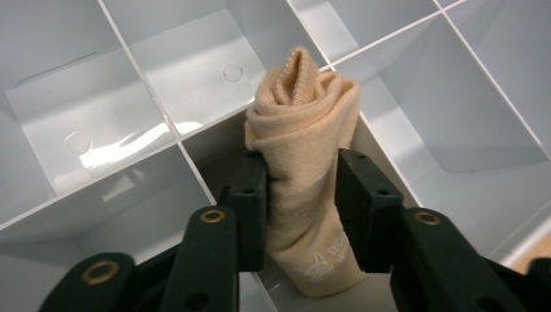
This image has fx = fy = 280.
For this image, determine the depth of the surface at (x=38, y=70). (in inches)
Answer:
5.3 inches
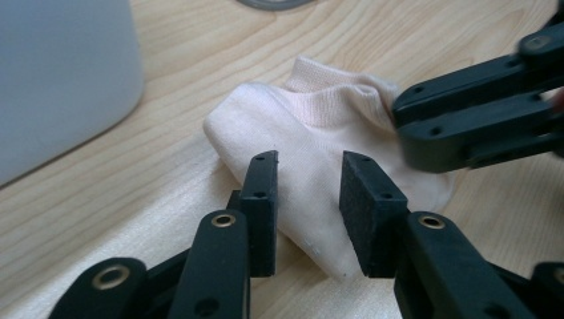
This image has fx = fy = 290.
For this image, determine the depth of the sock at (x=301, y=152). (in inches)
Answer:
4.1 inches
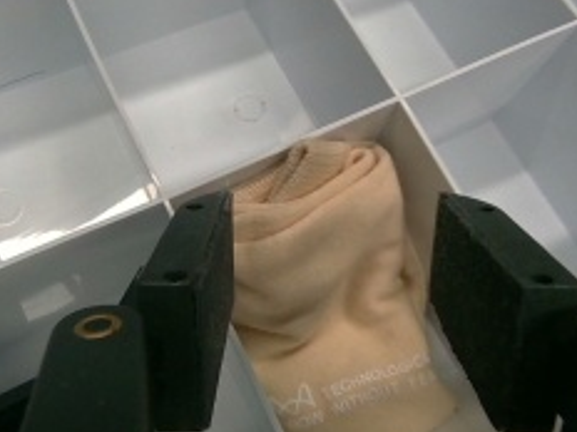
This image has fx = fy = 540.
For this image, determine the depth of the beige folded cloth at (x=329, y=328). (in inches)
Answer:
5.5 inches
